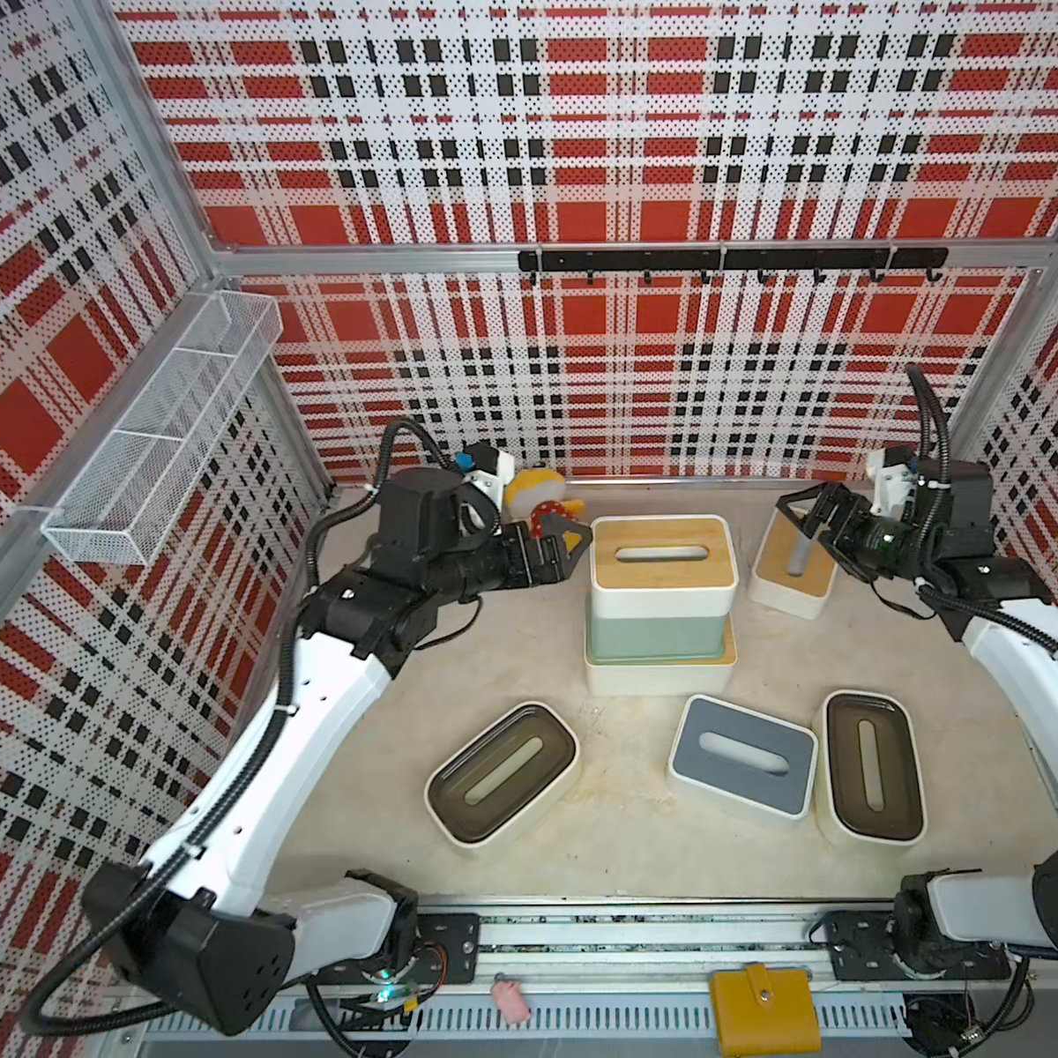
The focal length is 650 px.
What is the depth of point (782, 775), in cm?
82.1
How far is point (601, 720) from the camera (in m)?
0.948
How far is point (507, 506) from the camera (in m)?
1.151
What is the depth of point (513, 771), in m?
0.828
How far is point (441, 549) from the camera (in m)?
0.553
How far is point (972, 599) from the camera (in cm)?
54.3
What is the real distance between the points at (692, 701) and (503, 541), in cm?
40.4
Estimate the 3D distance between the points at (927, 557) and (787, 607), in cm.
44.7
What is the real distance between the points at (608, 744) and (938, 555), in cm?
52.0
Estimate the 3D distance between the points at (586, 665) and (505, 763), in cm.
16.6
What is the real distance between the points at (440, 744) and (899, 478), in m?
0.691
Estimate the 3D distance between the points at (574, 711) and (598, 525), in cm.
29.5
